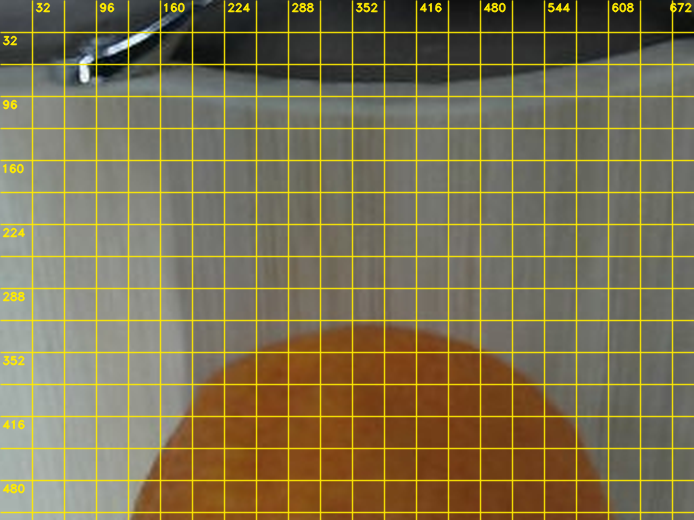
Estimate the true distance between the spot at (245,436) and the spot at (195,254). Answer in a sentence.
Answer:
The direct distance between the spot at (245,436) and the spot at (195,254) works out to 46 mm.
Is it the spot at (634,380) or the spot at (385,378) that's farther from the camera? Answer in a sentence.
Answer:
Of the spot at (634,380) and the spot at (385,378), the one farther from the camera is the spot at (634,380).
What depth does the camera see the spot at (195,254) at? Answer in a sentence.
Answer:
Measured from the camera, the spot at (195,254) is 183 mm away.
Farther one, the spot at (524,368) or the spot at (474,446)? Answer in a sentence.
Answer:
In this photo, of the spot at (524,368) and the spot at (474,446), the more distant one is the spot at (524,368).
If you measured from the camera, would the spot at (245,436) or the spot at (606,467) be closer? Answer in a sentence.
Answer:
Of the spot at (245,436) and the spot at (606,467), nearest the camera position is the spot at (245,436).
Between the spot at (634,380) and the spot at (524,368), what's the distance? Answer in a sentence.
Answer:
Measured point to point, the spot at (634,380) and the spot at (524,368) are 19 mm apart.
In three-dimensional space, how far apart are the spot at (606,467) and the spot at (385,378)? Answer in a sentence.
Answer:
A straight line from the spot at (606,467) to the spot at (385,378) would be 66 mm long.
